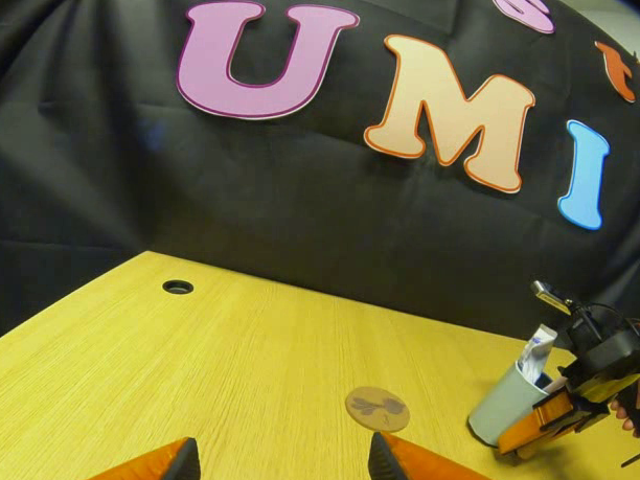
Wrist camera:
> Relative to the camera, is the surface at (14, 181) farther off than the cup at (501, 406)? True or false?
True.
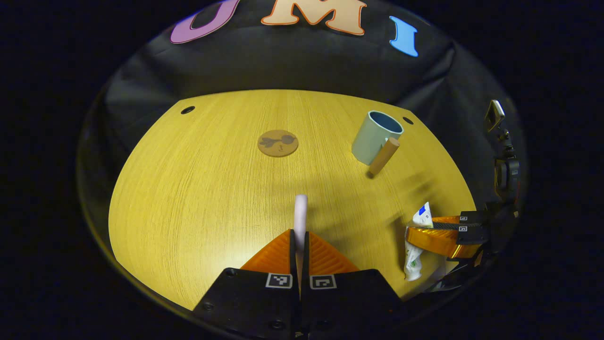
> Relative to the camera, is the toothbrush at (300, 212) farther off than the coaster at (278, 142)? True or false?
False.
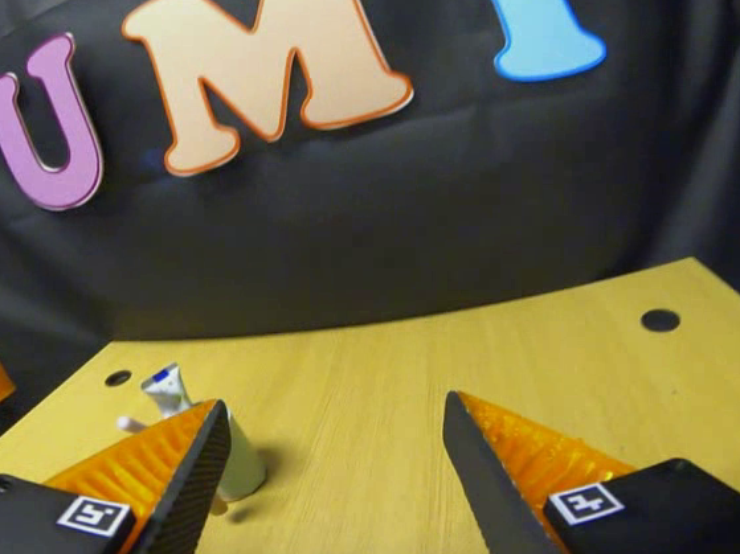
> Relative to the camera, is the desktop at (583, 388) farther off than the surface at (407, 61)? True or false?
False.
